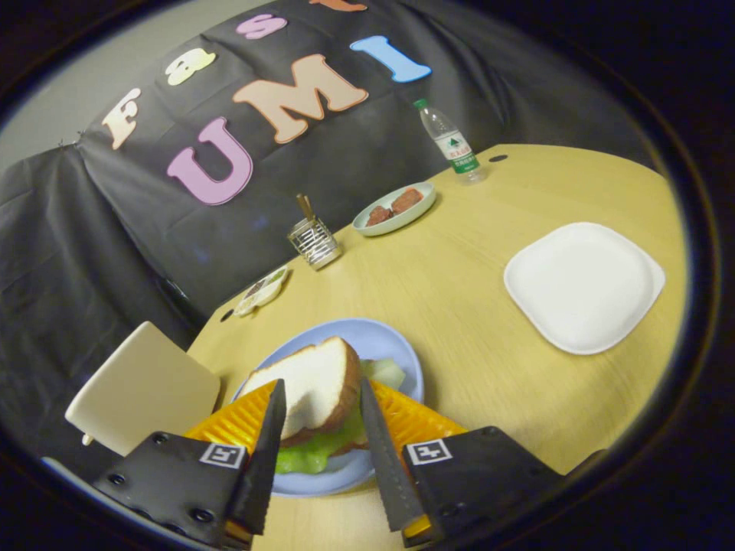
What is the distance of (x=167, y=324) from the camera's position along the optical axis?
28.17 inches

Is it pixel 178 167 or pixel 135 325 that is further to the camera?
pixel 178 167

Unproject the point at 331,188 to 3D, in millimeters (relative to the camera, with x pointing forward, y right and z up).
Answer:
(788, -110, 334)

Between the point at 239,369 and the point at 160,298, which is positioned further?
the point at 160,298

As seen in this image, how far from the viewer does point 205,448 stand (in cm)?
5.1

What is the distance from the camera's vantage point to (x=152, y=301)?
69.7 centimetres

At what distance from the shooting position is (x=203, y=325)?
86.8 centimetres

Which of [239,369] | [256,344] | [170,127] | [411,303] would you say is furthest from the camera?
[170,127]

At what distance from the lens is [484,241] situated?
30.2cm

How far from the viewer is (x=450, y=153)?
44.4 centimetres

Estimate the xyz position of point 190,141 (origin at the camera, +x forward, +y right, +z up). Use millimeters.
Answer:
(625, -619, 588)

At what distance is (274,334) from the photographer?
37.9 cm

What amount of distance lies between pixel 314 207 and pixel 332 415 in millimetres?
795

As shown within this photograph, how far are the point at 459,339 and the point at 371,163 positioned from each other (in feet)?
2.45

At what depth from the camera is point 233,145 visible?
0.67 meters

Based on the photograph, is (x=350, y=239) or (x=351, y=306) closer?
(x=351, y=306)

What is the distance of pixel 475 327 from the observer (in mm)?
202

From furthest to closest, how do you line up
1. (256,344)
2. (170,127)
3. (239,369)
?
(170,127) > (256,344) > (239,369)

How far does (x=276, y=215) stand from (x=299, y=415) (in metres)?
0.81

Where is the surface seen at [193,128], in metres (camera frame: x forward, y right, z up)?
(0.601, -0.604, 0.649)

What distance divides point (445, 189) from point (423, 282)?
0.38 m

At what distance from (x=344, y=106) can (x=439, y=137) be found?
1.459ft

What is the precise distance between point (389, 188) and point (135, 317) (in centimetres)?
105.1
